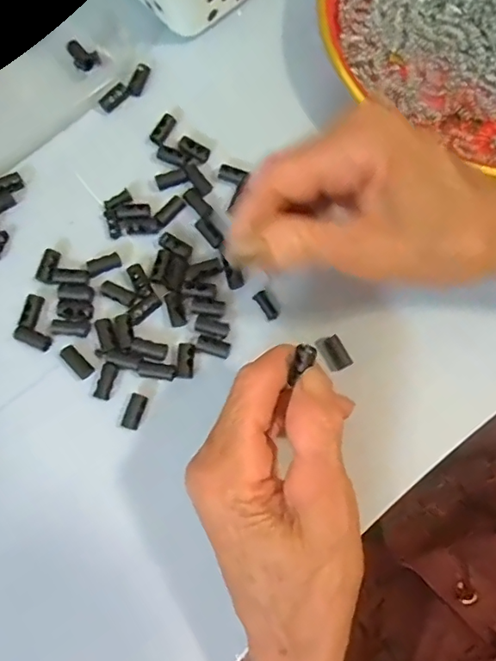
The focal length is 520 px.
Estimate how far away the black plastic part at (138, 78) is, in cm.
31.5
